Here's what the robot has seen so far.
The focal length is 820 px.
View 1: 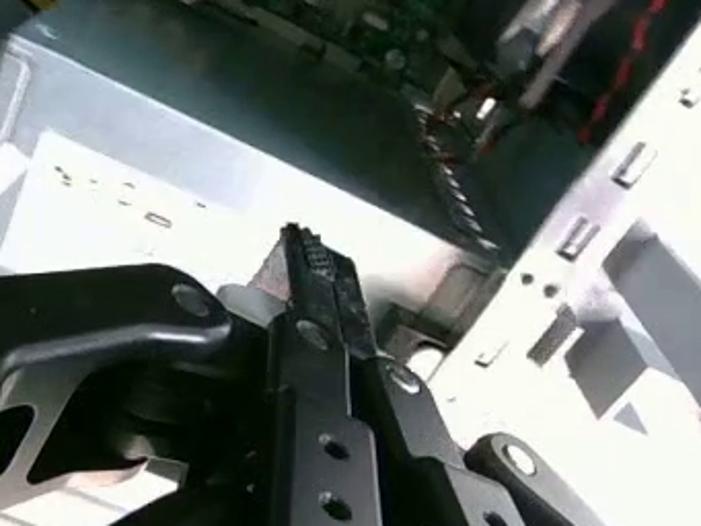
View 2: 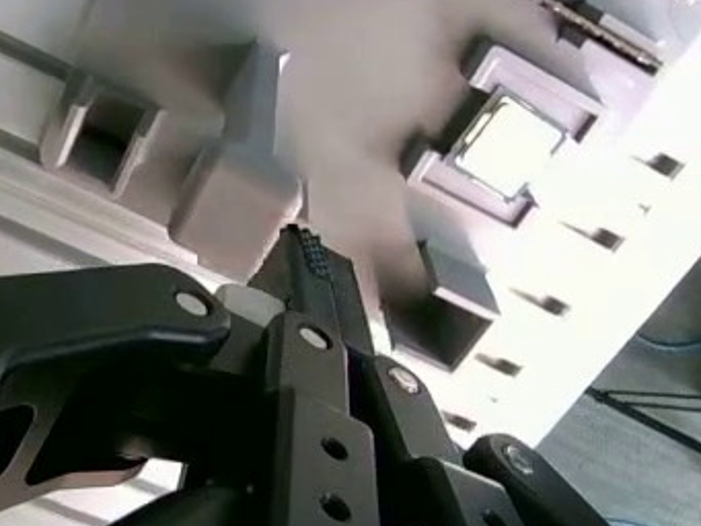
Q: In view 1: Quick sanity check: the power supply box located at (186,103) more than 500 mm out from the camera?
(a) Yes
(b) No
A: b
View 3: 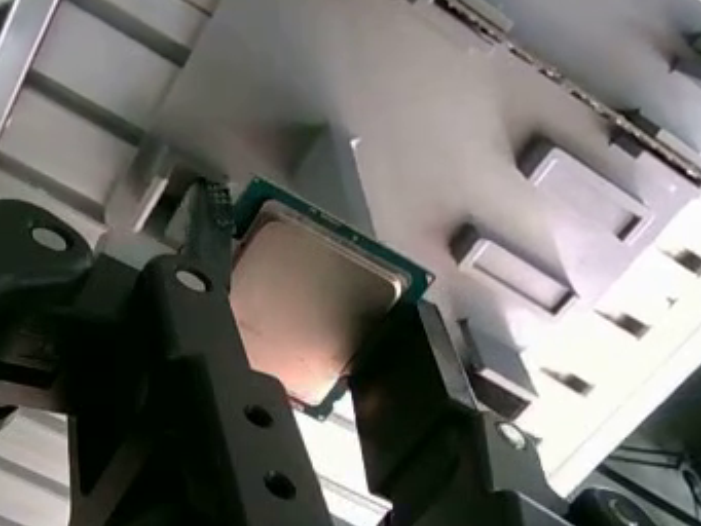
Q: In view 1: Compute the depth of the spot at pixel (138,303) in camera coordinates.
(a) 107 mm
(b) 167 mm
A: a
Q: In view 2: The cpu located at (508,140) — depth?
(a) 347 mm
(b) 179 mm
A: a
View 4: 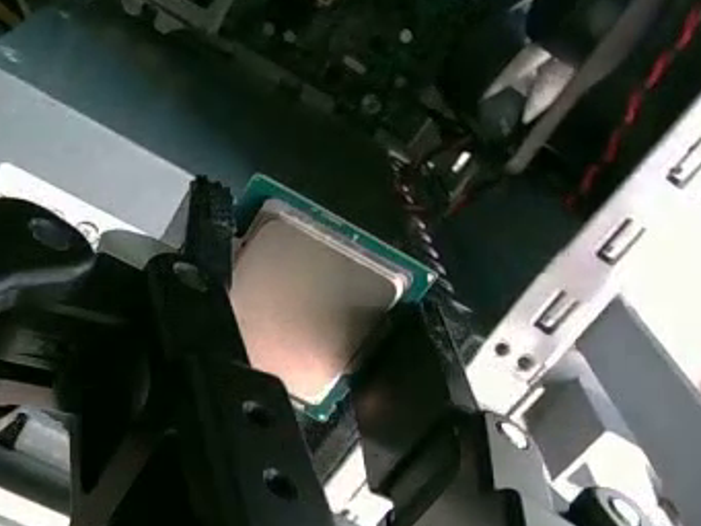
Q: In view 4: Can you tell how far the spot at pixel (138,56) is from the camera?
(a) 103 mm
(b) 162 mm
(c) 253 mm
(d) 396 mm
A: c
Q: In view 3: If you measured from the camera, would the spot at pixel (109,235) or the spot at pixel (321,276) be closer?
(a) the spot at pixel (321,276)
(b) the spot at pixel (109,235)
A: a
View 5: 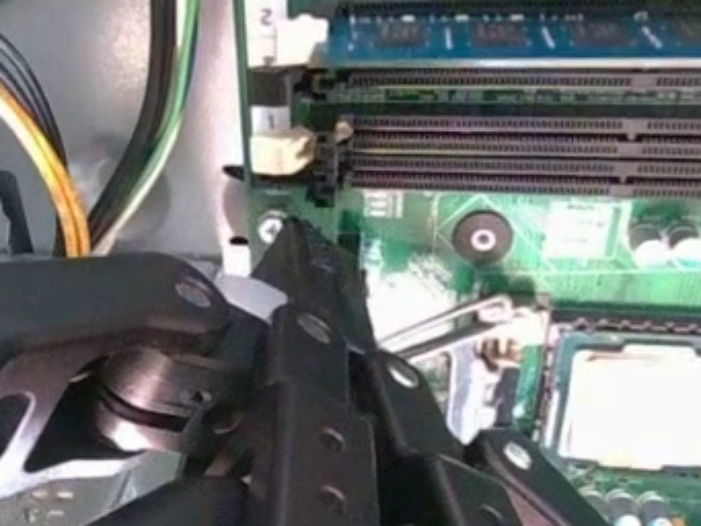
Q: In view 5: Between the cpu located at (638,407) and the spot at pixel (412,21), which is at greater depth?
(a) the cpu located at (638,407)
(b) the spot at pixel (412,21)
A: a
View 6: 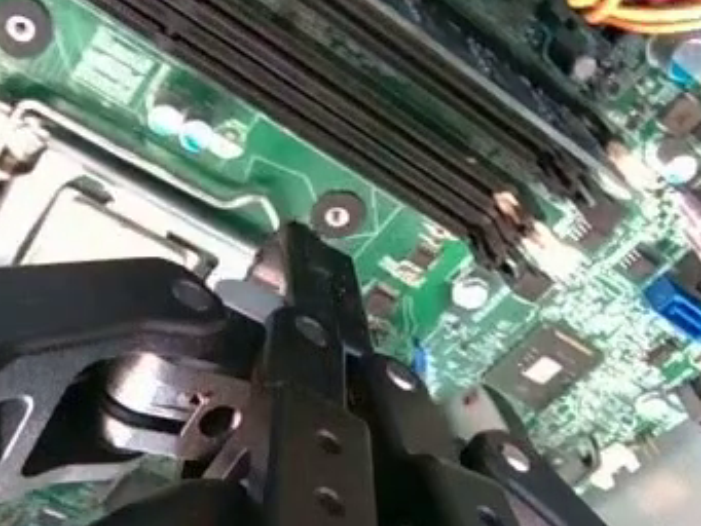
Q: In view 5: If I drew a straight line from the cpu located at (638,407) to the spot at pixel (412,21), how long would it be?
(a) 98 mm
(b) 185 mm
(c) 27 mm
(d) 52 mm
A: a
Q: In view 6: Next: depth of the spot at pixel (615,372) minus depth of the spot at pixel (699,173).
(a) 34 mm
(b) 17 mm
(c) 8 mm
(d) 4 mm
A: a
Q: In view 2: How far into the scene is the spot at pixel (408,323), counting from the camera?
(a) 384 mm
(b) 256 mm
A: a
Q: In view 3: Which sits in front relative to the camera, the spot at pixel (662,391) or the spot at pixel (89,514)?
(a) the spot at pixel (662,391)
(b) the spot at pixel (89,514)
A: b
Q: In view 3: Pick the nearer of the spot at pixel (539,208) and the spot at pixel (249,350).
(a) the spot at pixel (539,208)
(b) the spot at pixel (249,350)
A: b
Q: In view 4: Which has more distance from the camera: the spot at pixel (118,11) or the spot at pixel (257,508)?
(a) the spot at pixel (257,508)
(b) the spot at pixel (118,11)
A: b
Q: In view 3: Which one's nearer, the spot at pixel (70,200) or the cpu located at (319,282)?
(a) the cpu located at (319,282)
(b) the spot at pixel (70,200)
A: a
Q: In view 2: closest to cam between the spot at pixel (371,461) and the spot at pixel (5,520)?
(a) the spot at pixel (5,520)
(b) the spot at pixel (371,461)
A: b
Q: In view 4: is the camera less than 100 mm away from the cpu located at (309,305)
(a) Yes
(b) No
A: b
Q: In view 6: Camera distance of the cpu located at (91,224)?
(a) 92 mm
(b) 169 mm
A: b
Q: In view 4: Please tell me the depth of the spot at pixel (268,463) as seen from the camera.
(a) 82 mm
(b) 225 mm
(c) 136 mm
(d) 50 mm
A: a
